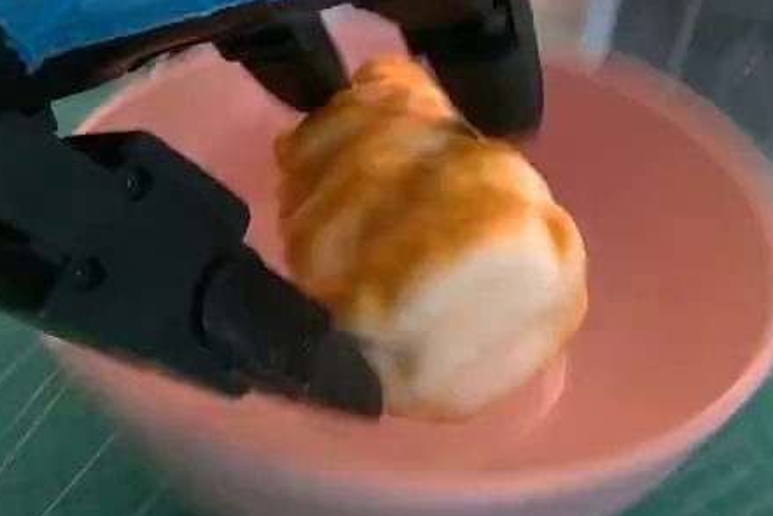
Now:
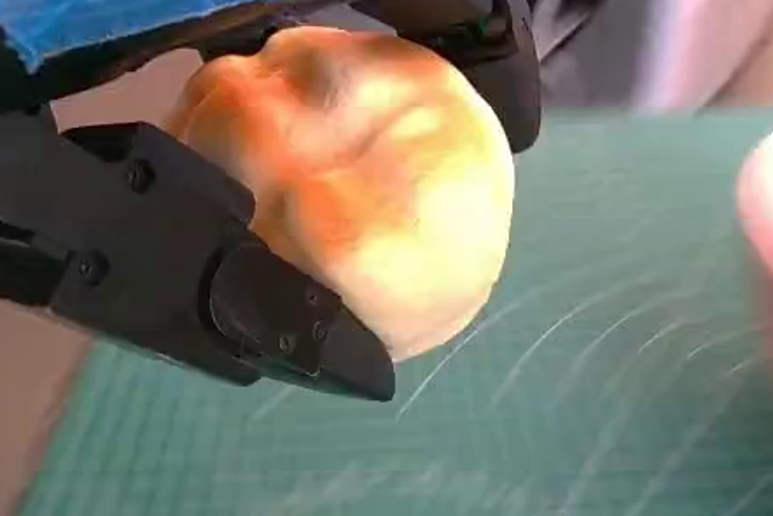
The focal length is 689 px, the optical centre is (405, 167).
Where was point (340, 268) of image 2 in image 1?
moved
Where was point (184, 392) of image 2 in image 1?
out of view
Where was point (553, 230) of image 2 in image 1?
hidden
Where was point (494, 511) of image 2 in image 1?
out of view
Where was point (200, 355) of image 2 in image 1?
on the gripper
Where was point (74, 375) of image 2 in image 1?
out of view
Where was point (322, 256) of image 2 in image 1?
moved
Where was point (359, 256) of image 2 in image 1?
moved
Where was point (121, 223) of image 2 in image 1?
on the gripper
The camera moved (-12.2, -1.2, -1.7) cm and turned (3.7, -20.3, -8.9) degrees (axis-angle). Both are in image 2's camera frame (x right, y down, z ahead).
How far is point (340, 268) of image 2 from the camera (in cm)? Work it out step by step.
Match in image 1: it moved, so can't triangulate
Estimated depth ~ 10.3 cm
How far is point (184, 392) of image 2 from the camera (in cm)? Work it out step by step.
Match in image 1: out of view, so can't triangulate
Estimated depth ~ 27.8 cm
